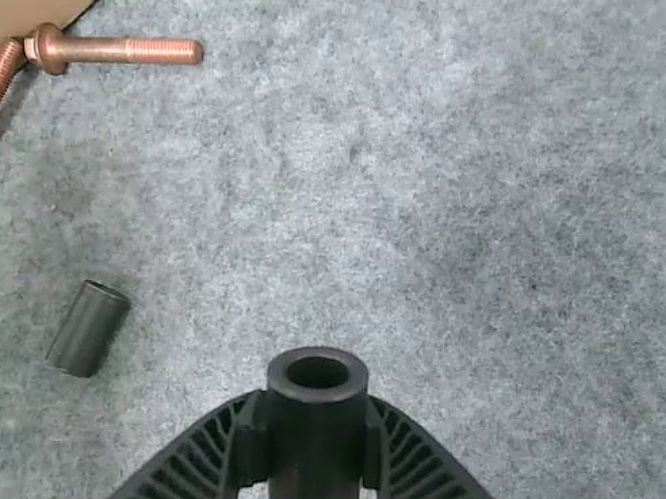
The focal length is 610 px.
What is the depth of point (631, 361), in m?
0.195
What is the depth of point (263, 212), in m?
0.233
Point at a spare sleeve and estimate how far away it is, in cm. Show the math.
Pixel: (87, 329)
Opposite edges: (67, 372), (109, 288)
Size in pixels = √((109 - 67)² + (372 - 288)²) = 94 px
Physical size ≈ 3.6 cm
Distance = focal length × physical size / size in pixels = 610 × 3.6 / 94 = 23.4 cm
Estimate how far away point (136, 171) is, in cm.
25.0
